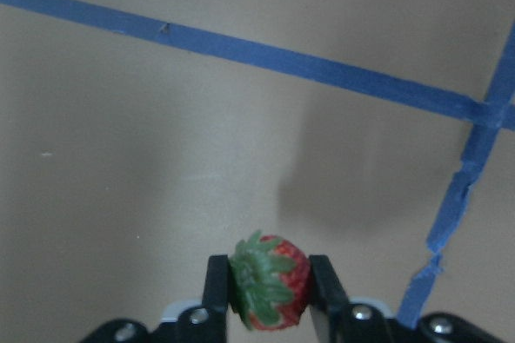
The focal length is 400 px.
Distance of the strawberry at 270,268 from the gripper fingertips?
3.2 centimeters
